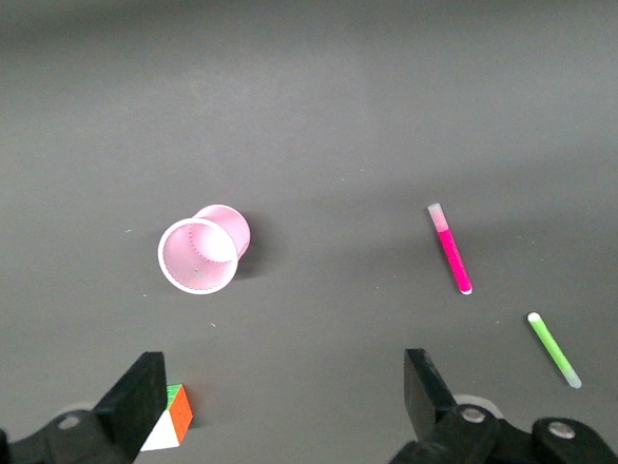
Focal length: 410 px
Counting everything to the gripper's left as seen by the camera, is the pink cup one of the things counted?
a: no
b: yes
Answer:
b
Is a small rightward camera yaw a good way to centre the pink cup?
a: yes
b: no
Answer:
b
